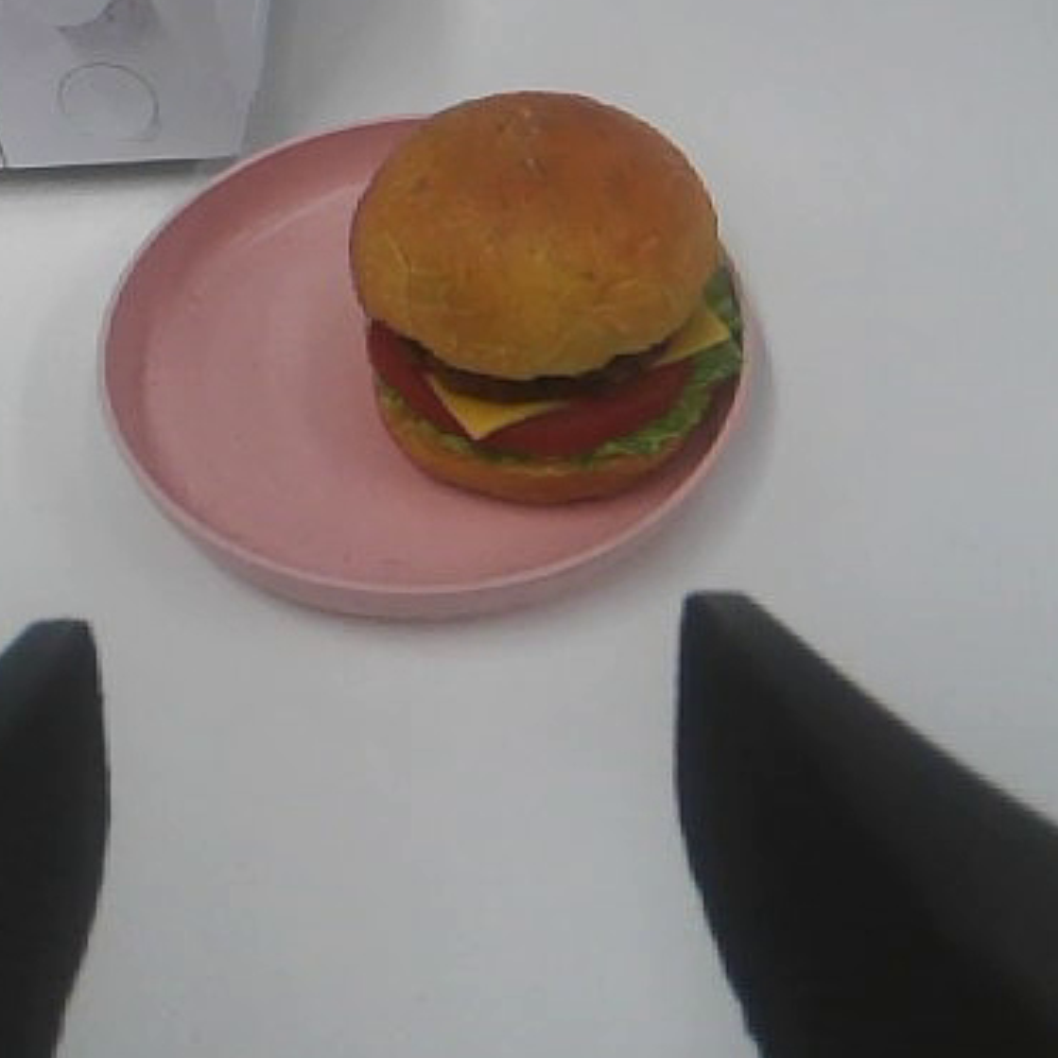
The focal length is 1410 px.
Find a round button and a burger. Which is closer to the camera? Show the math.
Round button: pixel (112, 103), depth ≈ 51.9 cm
Burger: pixel (546, 293), depth ≈ 37.2 cm
Comparison: 37.2 < 51.9
Closer to the camera: burger
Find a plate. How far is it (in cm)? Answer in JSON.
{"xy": [236, 378], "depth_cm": 46.8}
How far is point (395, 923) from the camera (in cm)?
34.9
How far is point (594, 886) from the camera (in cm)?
35.1
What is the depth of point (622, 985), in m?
0.334
